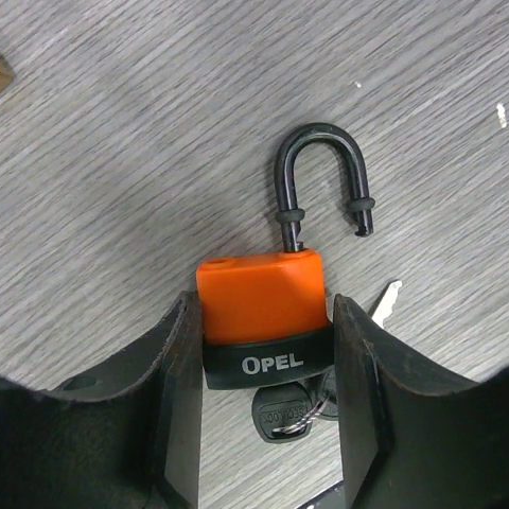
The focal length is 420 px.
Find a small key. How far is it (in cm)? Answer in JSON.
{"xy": [279, 405], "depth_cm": 14.9}
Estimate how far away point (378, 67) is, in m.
0.14
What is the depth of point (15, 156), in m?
0.14
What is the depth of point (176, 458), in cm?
9.0
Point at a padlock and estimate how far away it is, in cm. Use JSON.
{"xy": [267, 328], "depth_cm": 13.8}
